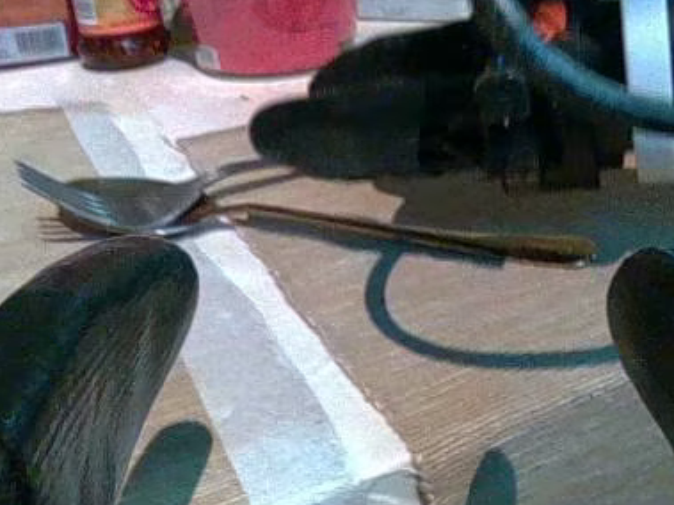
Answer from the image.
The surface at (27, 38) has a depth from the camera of 18.5 inches.
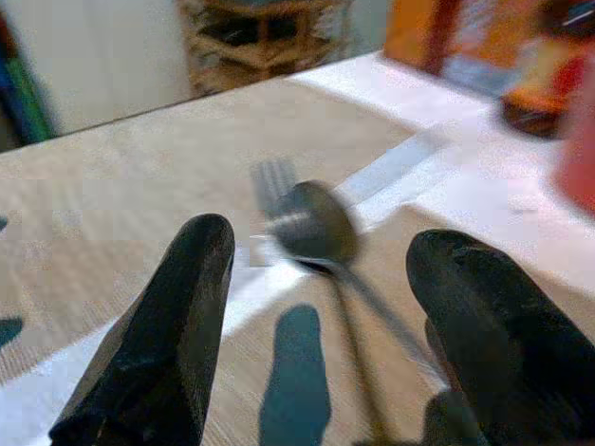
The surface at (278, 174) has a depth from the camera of 9.1 inches.
